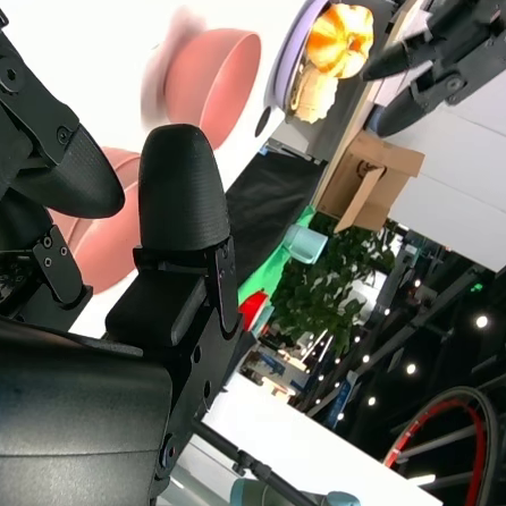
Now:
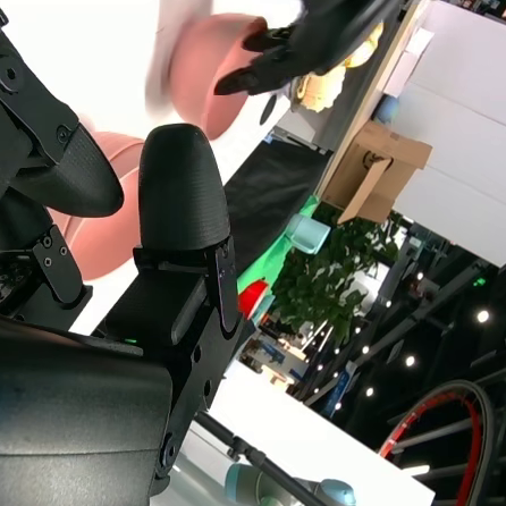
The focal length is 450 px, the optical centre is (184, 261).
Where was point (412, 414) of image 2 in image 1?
[415, 423]
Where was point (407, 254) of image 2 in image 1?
[404, 262]
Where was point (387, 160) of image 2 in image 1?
[380, 169]
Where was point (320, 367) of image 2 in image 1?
[321, 377]
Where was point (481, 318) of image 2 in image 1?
[480, 323]
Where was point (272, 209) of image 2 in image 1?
[269, 220]
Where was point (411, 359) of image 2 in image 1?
[412, 366]
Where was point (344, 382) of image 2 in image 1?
[345, 392]
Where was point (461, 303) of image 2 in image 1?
[459, 309]
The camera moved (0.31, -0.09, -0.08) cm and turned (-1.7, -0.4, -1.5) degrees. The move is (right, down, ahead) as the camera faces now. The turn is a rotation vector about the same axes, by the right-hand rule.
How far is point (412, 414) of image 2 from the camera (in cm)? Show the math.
Same point in image 1: (415, 423)
Lens distortion: small
Corrected for the turn = (415, 423) rotated by (1.7, 0.4, 1.5) degrees = (412, 415)
Disparity in y = 415 - 414 = 1 px, too small to triangulate
Depth ≈ 443.1 cm
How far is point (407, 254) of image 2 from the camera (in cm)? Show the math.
Same point in image 1: (404, 262)
Lens distortion: small
Corrected for the turn = (404, 262) rotated by (1.7, 0.4, 1.5) degrees = (408, 254)
Disparity in x = 408 - 407 = 1 px, too small to triangulate
Depth ≈ 453.5 cm
